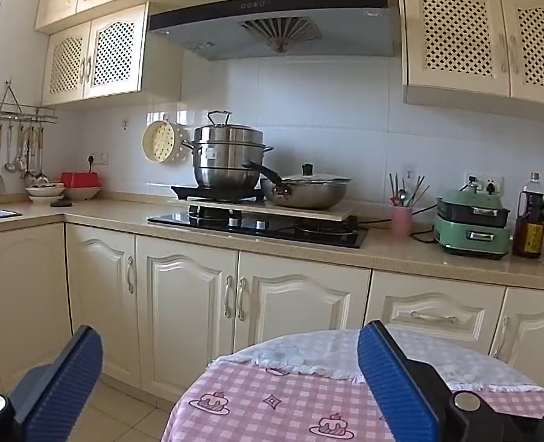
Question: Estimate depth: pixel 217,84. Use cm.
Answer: 168.7 centimetres

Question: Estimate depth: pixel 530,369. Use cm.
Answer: 84.6 centimetres

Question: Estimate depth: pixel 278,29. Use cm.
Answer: 125.7 centimetres

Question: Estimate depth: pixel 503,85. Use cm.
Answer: 100.7 centimetres

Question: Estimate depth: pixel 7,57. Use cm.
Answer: 142.8 centimetres

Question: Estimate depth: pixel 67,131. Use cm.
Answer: 190.5 centimetres

